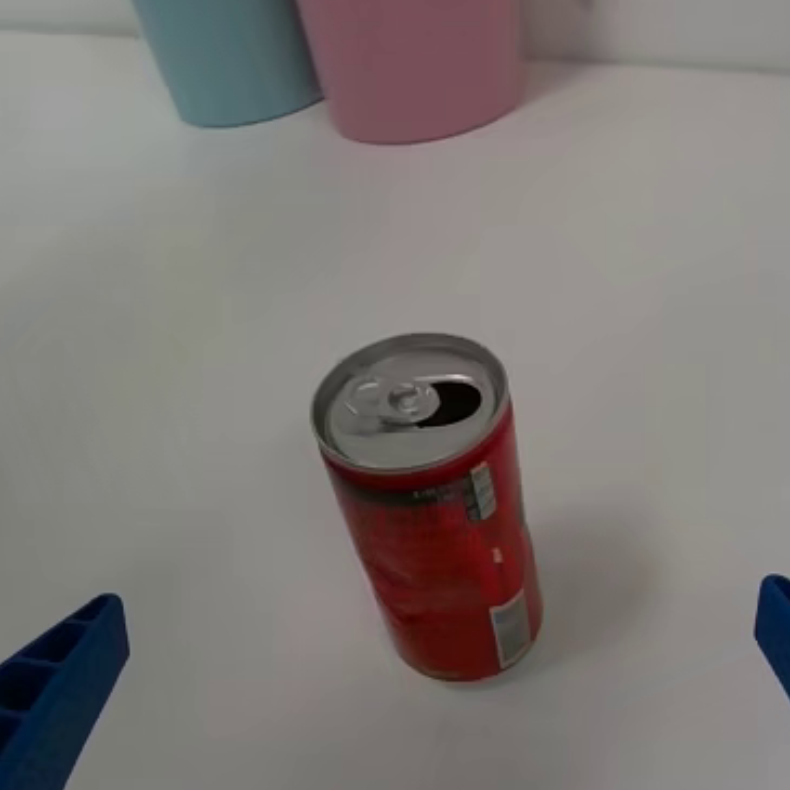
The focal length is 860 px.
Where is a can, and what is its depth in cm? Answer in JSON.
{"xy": [423, 462], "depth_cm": 20.6}
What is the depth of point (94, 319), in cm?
47.7
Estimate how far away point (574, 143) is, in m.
0.54
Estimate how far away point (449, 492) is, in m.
0.21
